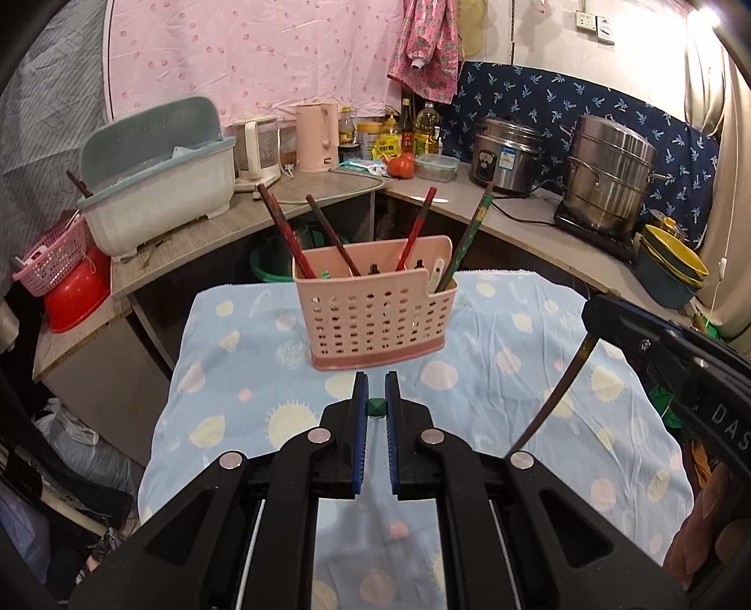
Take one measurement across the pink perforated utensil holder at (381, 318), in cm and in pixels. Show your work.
True size ≈ 17.8 cm
Edge pixels: (303, 312), (455, 294)
Size in the image = √((455 - 303)² + (312 - 294)²) = 153 px
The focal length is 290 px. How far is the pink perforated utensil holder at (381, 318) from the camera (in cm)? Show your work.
Distance = focal length · true size / size in the image = 290 · 17.8 / 153 = 33.7 cm
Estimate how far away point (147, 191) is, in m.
0.426
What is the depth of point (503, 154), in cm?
79.9
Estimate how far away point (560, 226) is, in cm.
70.2
